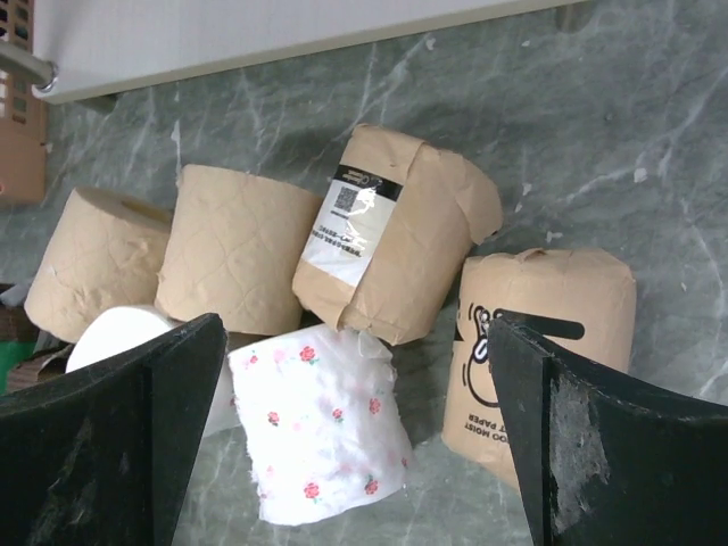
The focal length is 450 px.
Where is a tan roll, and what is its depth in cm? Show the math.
Location: (105, 253)
Edges: (73, 341), (130, 197)
Apparent size = √((130 − 73)² + (341 − 197)²) = 155 px
Actual size ≈ 12.3 cm
Distance from the camera = focal length × actual size ÷ apparent size = 450 × 12.3 ÷ 155 = 35.7 cm
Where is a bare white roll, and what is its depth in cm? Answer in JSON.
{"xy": [122, 329], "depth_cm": 30.8}
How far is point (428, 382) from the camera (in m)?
0.358
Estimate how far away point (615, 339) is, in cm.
23.9
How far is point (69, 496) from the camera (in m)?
0.071
